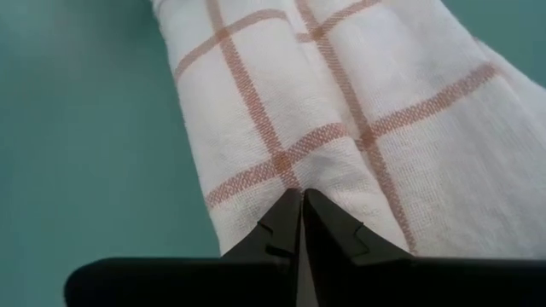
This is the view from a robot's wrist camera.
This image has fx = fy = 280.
### Need depth of the surface at (429, 239) from the camera. Tell me briefly.
Roughly 9.9 cm.

### So how far away from us is the surface at (196, 72) in this picture? Tell me briefly.
12.8 cm.

### what is distance of the surface at (99, 244) to the camera
Tell me briefly.
11.2 cm or so.

